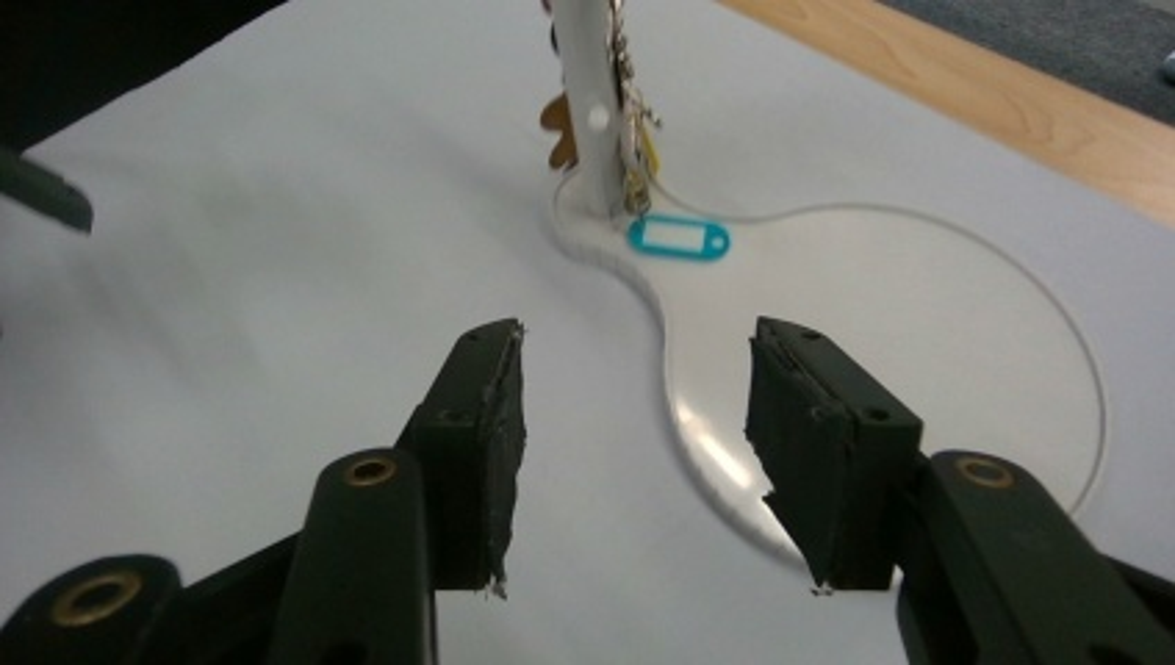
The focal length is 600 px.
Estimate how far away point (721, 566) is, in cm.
22.9
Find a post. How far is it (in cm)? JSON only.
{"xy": [591, 106], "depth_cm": 24.1}
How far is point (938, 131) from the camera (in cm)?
31.6
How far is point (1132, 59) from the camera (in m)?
1.12
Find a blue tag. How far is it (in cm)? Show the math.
Pixel: (677, 239)
Opposite edges: (631, 230), (729, 244)
Apparent size = √((729 - 631)² + (244 - 230)²) = 99 px
True size ≈ 4.8 cm
Depth = focal length · true size / apparent size = 600 · 4.8 / 99 = 29.1 cm
